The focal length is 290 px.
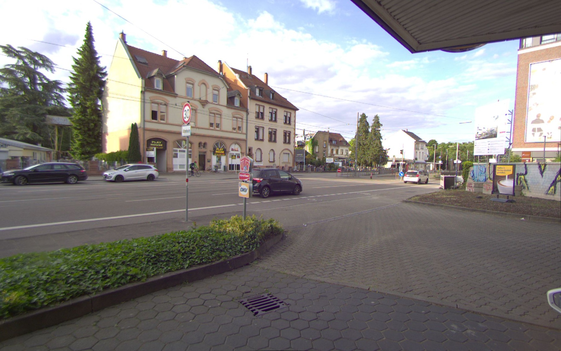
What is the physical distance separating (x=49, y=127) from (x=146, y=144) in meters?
42.2

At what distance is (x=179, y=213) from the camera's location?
9.89m

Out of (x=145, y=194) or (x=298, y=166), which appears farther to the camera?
(x=298, y=166)

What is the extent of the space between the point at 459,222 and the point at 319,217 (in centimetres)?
405

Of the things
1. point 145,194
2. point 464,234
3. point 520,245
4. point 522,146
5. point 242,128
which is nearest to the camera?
point 520,245

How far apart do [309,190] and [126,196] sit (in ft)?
33.0

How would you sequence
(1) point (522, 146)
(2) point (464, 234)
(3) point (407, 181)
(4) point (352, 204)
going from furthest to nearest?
(1) point (522, 146), (3) point (407, 181), (4) point (352, 204), (2) point (464, 234)

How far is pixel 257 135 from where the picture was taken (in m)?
46.7

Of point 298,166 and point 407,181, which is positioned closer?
point 407,181

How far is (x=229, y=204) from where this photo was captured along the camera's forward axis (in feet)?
39.5

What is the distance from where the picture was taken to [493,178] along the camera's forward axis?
12.5m

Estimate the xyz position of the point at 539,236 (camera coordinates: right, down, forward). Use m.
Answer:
(5.66, 1.25, 6.35)

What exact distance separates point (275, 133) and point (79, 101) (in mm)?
28598

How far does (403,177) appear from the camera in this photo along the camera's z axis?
30.9 m

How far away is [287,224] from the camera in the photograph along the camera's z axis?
27.4 feet

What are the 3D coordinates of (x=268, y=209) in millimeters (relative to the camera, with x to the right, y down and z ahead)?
(-530, 1167, 10946)

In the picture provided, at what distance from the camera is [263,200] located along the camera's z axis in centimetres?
1344

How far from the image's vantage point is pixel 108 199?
1190cm

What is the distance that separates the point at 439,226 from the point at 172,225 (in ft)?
23.4

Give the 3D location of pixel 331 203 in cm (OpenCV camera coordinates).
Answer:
(212, 110, 1257)

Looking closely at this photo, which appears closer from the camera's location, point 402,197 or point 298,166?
point 402,197

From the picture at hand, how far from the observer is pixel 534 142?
31586mm

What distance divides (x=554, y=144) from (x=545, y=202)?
2690cm
